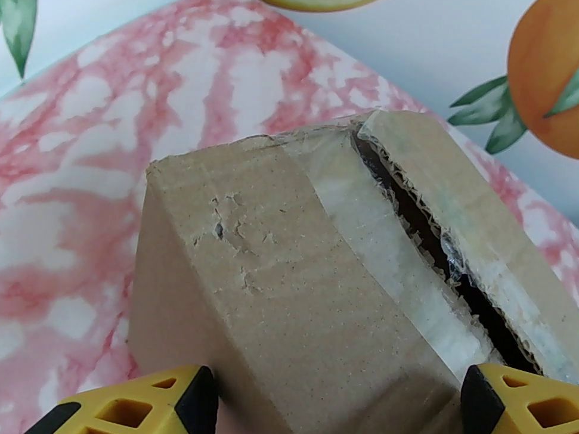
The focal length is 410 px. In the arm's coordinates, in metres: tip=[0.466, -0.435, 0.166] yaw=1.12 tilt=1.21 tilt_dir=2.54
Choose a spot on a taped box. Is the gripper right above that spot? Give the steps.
Taped box: at (300, 263)
Going straight down, the gripper lands at: (316, 374)
Offset right in the picture ~ -0.010 m
Offset up in the picture ~ 0.024 m
Picture right, in the arm's axes = (cos(yaw), sin(yaw)) = (cos(1.12), sin(1.12)) = (0.436, 0.900)
Picture up, in the arm's axes = (-sin(yaw), cos(yaw)) = (-0.900, 0.436)
Move = offset right * picture right + offset up * picture up = -0.010 * (0.436, 0.900) + 0.024 * (-0.900, 0.436) = (-0.026, 0.001) m
Target = tip + move = (0.466, -0.435) + (-0.026, 0.001) = (0.440, -0.434) m
Length of the move = sqrt((-0.026)**2 + 0.001**2) = 0.026 m
Lined up (within 0.02 m)? 0.026 >= 0.02, so no
